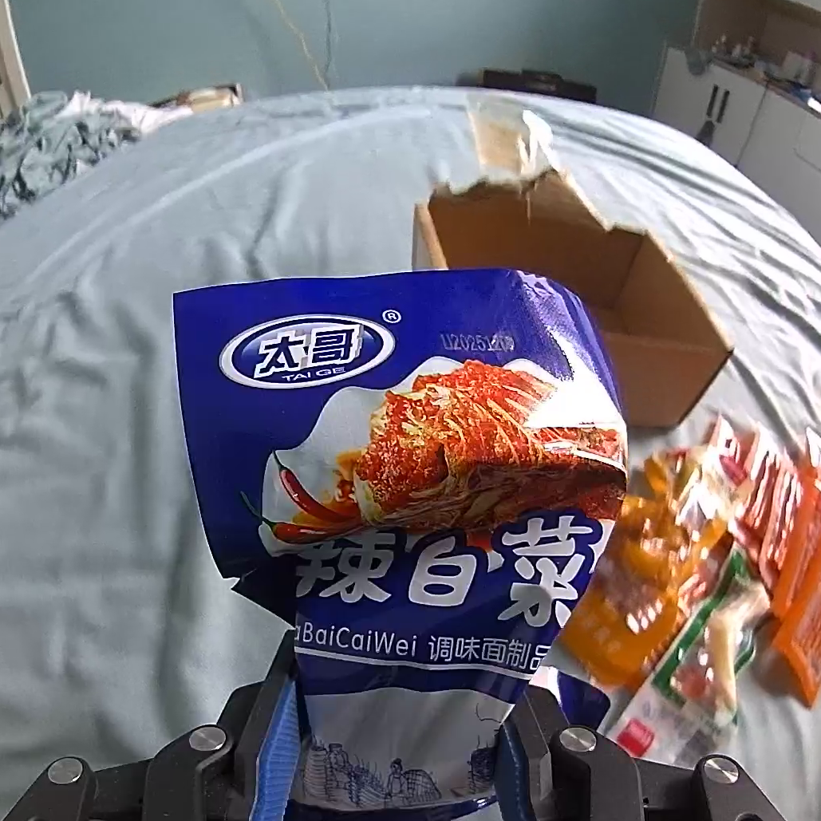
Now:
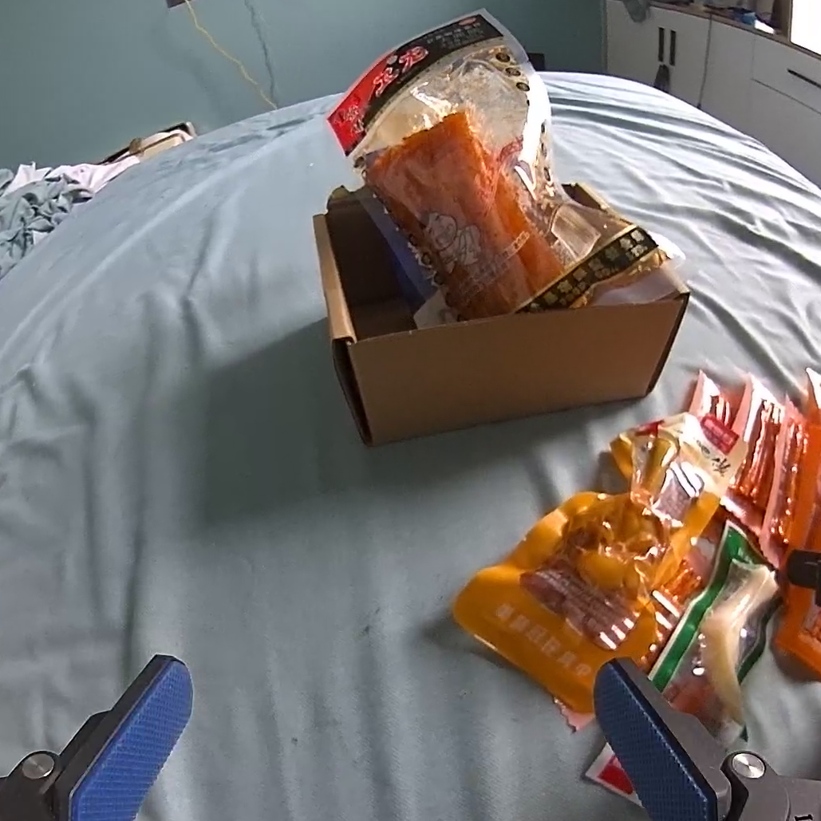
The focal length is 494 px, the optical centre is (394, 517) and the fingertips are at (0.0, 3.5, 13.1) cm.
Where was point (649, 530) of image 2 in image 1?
[679, 536]
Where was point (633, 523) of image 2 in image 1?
[668, 527]
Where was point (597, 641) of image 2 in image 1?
[627, 622]
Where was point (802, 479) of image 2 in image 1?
[797, 520]
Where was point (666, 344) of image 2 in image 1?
[703, 386]
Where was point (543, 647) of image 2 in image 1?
[583, 622]
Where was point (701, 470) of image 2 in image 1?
[716, 496]
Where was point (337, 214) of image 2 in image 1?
[438, 208]
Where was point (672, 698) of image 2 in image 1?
[681, 680]
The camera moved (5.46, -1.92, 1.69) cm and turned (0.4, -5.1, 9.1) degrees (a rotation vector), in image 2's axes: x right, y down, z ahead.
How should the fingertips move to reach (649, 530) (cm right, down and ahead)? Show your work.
Same point in image 1: (679, 536)
Lens distortion: too large to triangulate
Depth ≈ 18.9 cm
Right of the camera ≈ 10.8 cm
Down from the camera ≈ 0.6 cm
From the fingertips = (right, down, depth) - fingertips = (10.8, 0.6, 18.9) - (0.0, 3.5, 13.1) = (10.8, -2.9, 5.8) cm
Is that point where the fingertips would close? no
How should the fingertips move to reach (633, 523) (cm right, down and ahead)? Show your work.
Same point in image 1: (668, 527)
Lens distortion: too large to triangulate
Depth ≈ 18.9 cm
Right of the camera ≈ 10.0 cm
Down from the camera ≈ 0.2 cm
From the fingertips = (right, down, depth) - fingertips = (10.0, 0.2, 18.9) - (0.0, 3.5, 13.1) = (10.0, -3.3, 5.8) cm
Is that point where the fingertips would close? no
